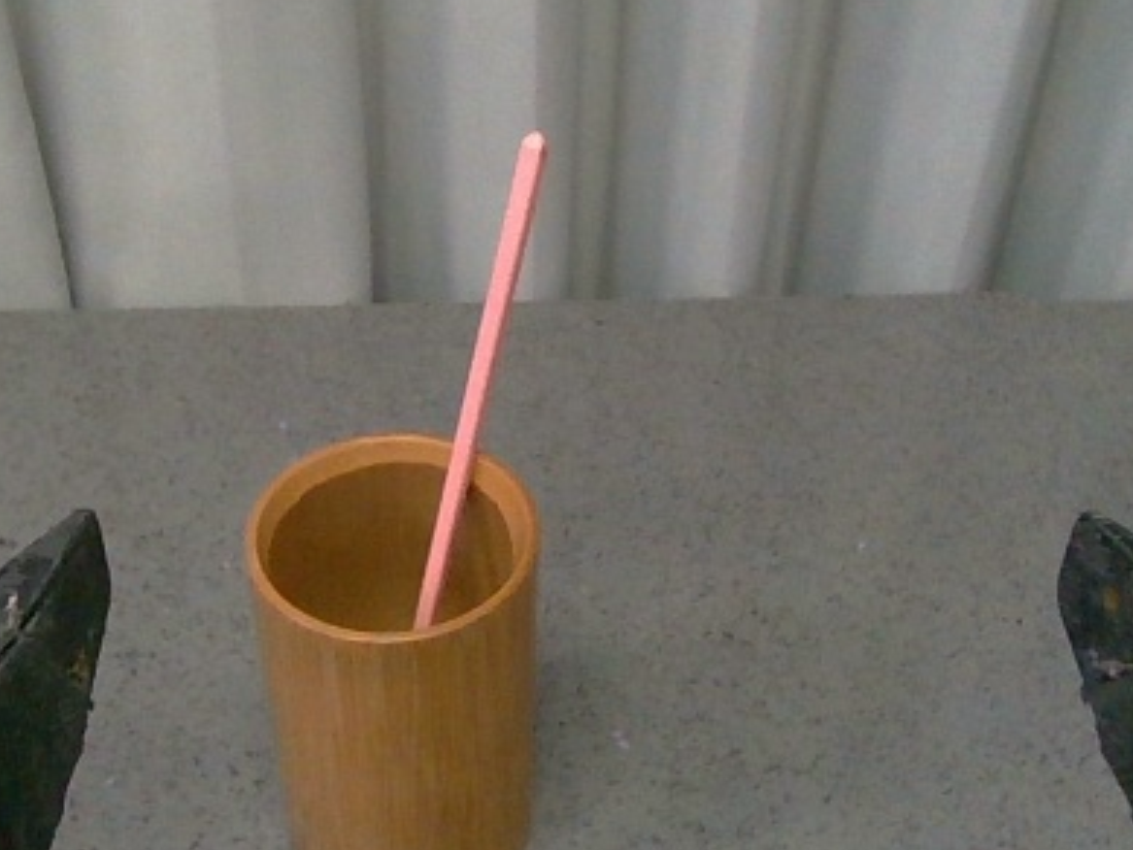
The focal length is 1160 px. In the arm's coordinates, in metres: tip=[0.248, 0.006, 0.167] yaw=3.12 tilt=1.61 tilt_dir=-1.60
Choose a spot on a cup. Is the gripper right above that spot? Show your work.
Cup: pixel (403, 726)
Where the gripper would land: below the picture
Gap right in the picture ~ -0.030 m
Gap up in the picture ~ 0.132 m
Picture right, in the arm's axes = (cos(yaw), sin(yaw)) = (cos(3.12), sin(3.12)) = (-1.000, 0.022)
Picture up, in the arm's axes = (-sin(yaw), cos(yaw)) = (-0.022, -1.000)
Move = gap right * picture right + gap up * picture up = -0.030 * (-1.000, 0.022) + 0.132 * (-0.022, -1.000) = (0.027, -0.133) m
New position = tip + move = (0.248, 0.006) + (0.027, -0.133) = (0.275, -0.127) m
Length of the move = sqrt(0.027**2 + (-0.133)**2) = 0.136 m
Lined up (within 0.02 m)? 0.136 >= 0.02, so no
